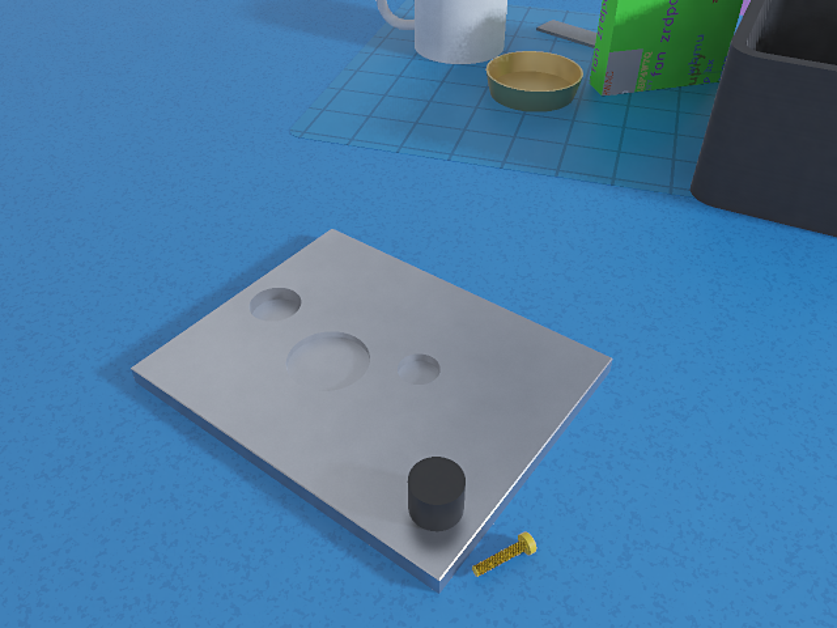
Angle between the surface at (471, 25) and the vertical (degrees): 0°
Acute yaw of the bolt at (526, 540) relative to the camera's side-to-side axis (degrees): 30°
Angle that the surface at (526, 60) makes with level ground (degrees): 78°
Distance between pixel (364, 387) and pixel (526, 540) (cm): 11 centimetres
